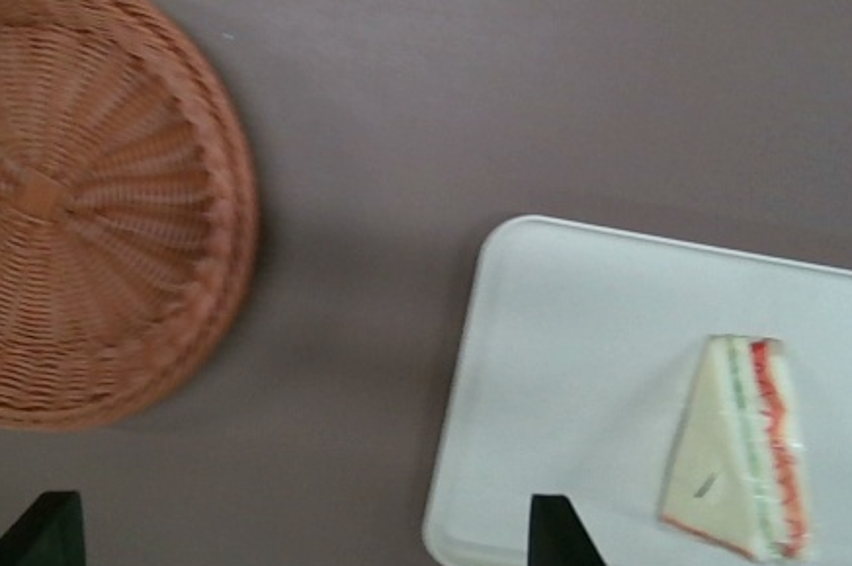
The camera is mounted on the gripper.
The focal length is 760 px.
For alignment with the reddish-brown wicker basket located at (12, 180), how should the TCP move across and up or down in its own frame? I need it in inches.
left by 8.6 in; up by 1.9 in
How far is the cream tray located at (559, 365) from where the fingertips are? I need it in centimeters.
39.1 cm
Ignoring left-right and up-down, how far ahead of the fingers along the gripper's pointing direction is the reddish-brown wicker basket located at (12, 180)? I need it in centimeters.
34.6 cm
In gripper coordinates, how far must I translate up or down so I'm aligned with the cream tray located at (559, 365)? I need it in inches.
down by 3.2 in
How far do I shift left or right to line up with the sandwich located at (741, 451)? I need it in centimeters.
right by 24.9 cm
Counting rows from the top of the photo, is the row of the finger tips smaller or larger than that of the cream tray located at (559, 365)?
larger
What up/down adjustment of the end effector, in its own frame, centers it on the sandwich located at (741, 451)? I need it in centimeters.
down by 12.0 cm
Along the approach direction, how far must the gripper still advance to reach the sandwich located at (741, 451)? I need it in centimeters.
29.6 cm
